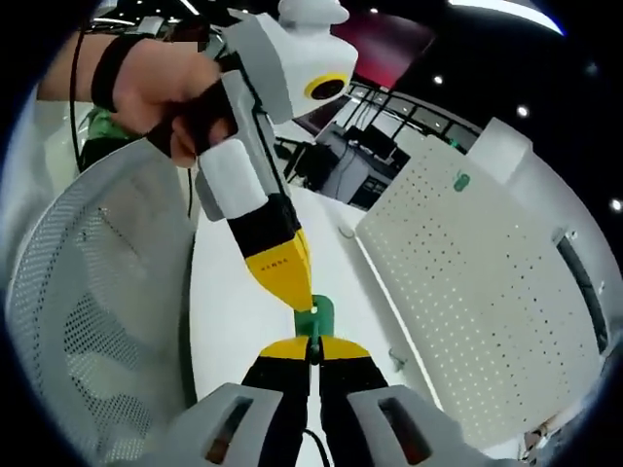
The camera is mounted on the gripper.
Please compute the straight-line distance between pixel x=307, y=141 and pixel x=296, y=265.
a) 103.6 centimeters
b) 71.3 centimeters
b)
i need the depth for pixel x=341, y=241
a) 110.8 centimeters
b) 456.7 centimeters
c) 54.6 centimeters
d) 224.9 centimeters
c)
Tell me how far into the scene pixel x=299, y=184 sits, measured from the camera.
a) 1031.3 centimeters
b) 518.7 centimeters
c) 260.9 centimeters
c)
In the actual world, pixel x=299, y=184 is how far from pixel x=446, y=219?
a) 238.8 centimeters
b) 142.4 centimeters
c) 400.3 centimeters
a)
Which sits further from the lens, pixel x=296, y=265 or pixel x=307, y=141?
a) pixel x=307, y=141
b) pixel x=296, y=265
a)
I'd like the distance from the camera to pixel x=152, y=337.
a) 16.5 centimeters
b) 10.2 centimeters
c) 26.6 centimeters
d) 43.1 centimeters
a)
Which has the larger depth value, pixel x=294, y=143 or pixel x=446, y=219?
a) pixel x=446, y=219
b) pixel x=294, y=143
b)
What is the distance between pixel x=294, y=143 and pixel x=341, y=241, measured point to point?
a) 27.5 centimeters
b) 39.7 centimeters
c) 19.1 centimeters
b)
